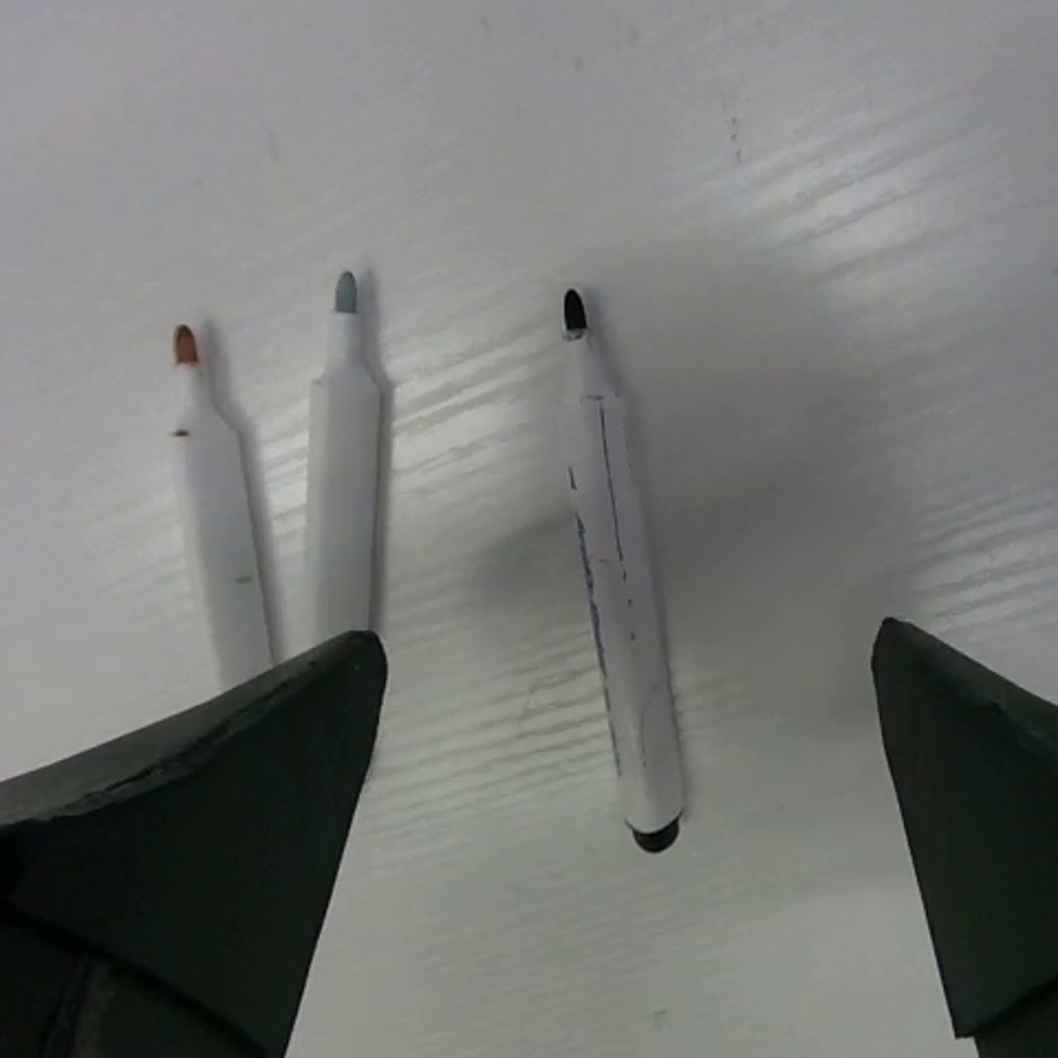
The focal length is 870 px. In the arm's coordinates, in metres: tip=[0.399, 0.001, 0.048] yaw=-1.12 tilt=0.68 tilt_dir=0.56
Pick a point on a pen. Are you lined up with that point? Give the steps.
Pen: pixel (611, 527)
Where the gripper would land if lowered straight down: (642, 607)
Error right in the image ~ -0.006 m
Error up in the image ~ 0.016 m
Image right, in the arm's axes = (cos(yaw), sin(yaw)) = (cos(-1.12), sin(-1.12)) = (0.436, -0.900)
Image up, in the arm's axes = (-sin(yaw), cos(yaw)) = (0.900, 0.436)
Move = error right * image right + error up * image up = -0.006 * (0.436, -0.900) + 0.016 * (0.900, 0.436) = (0.012, 0.012) m
Goal = tip + move = (0.399, 0.001) + (0.012, 0.012) = (0.411, 0.013) m
Length of the move = sqrt(0.012**2 + 0.012**2) = 0.017 m
Lined up (within 0.02 m)? 0.017 < 0.02, so yes
